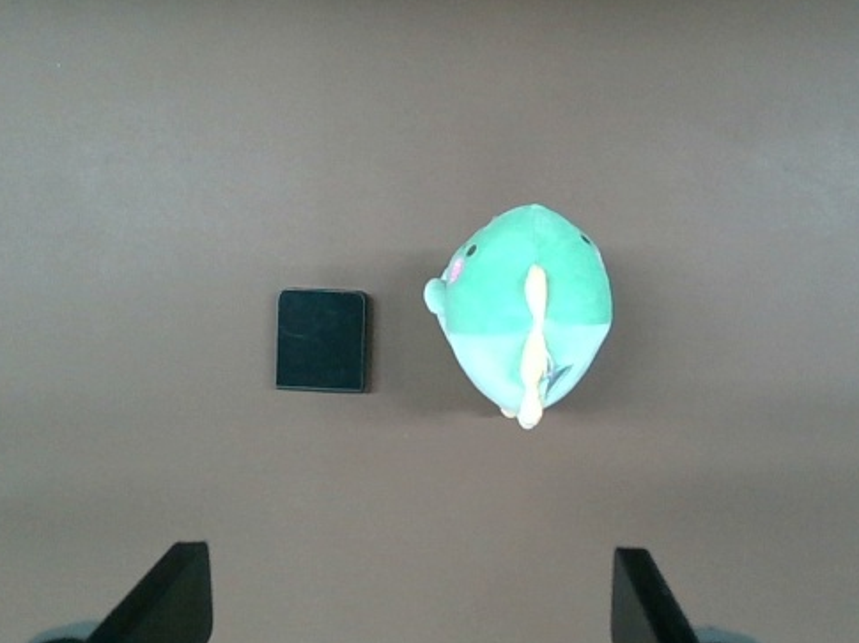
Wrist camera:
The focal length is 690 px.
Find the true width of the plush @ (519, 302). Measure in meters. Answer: 0.110 meters.
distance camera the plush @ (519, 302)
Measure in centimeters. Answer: 38.8 centimeters.
